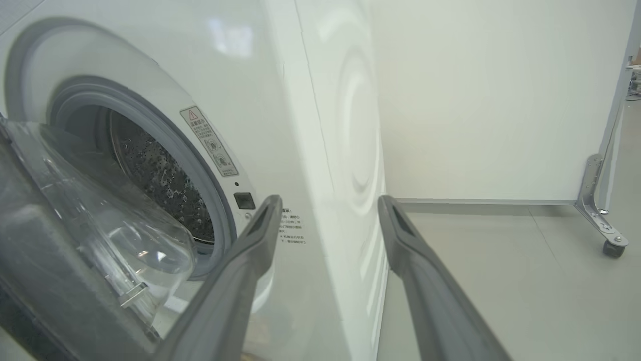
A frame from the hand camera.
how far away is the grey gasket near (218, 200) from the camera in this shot Roughly 11.5 inches.
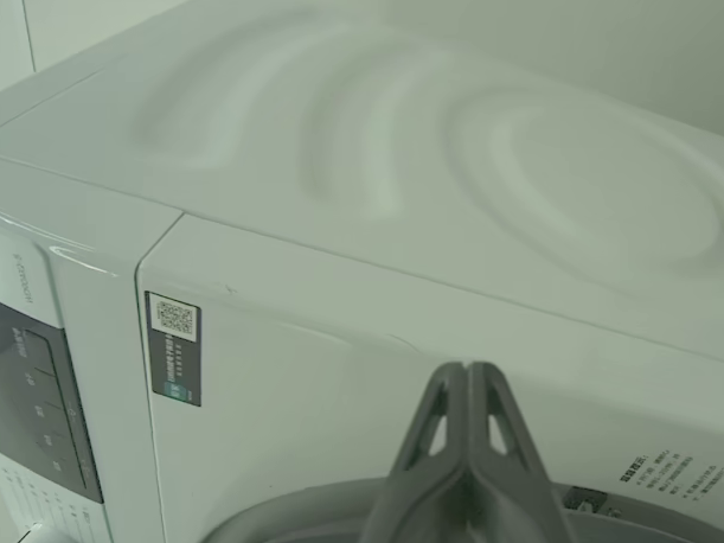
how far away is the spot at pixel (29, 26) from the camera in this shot Roughly 33.6 inches.
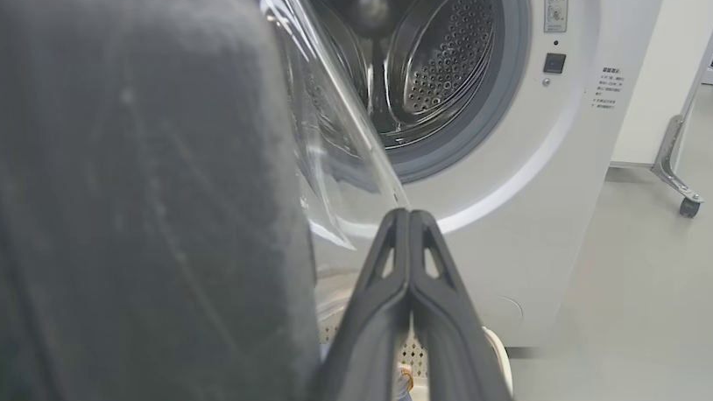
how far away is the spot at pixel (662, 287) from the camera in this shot Roughly 32.2 inches.
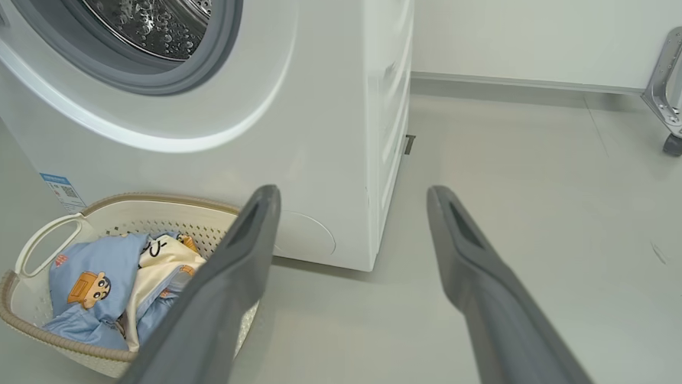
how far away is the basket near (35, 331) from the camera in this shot Roughly 15.2 inches.
